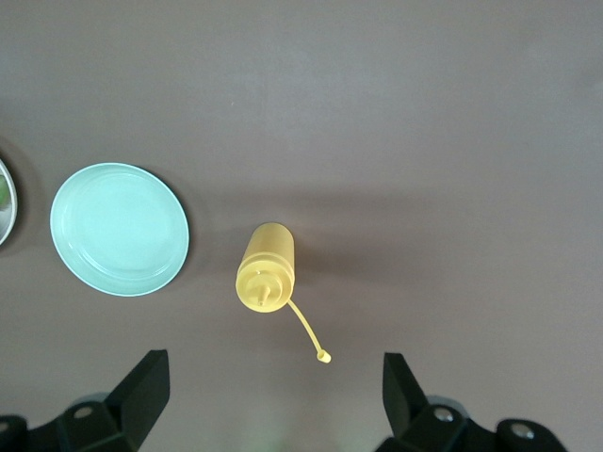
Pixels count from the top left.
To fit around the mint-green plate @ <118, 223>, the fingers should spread 0.20 m.
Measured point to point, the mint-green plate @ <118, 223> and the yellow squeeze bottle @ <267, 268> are 0.28 m apart.
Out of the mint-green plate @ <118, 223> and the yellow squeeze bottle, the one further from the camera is the mint-green plate.
